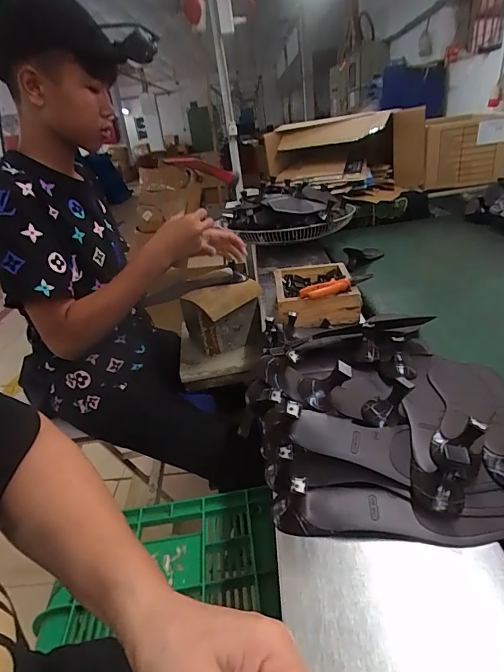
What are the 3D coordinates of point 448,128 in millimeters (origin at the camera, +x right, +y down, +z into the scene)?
(754, -797, 1585)

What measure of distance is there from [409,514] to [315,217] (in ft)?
3.121

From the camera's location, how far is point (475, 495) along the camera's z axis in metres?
0.399

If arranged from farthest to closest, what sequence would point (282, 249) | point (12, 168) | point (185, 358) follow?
point (282, 249)
point (185, 358)
point (12, 168)

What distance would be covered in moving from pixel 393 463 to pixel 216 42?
224.7 centimetres

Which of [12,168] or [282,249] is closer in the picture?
[12,168]

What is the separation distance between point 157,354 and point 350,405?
0.610 meters

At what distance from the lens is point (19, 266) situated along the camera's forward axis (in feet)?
2.312

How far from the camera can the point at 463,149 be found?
61.89 inches

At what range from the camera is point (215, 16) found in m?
1.962

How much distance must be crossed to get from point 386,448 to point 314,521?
10.8 cm

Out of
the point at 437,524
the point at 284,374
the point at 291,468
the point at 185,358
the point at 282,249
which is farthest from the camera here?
the point at 282,249

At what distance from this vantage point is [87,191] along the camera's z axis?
939 mm

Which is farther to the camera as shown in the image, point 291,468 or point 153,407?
point 153,407

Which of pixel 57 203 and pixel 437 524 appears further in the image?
pixel 57 203

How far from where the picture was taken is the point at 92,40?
0.808 m

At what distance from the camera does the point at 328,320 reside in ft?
2.508

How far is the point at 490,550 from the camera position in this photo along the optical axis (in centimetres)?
36.2

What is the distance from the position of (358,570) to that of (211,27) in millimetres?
2370

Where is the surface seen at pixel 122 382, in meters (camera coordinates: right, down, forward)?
(-0.286, 0.104, 0.907)

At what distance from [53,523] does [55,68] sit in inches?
31.64

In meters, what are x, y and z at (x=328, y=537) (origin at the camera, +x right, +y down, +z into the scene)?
(0.072, 0.192, 0.391)

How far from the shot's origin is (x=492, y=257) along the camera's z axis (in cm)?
119.8
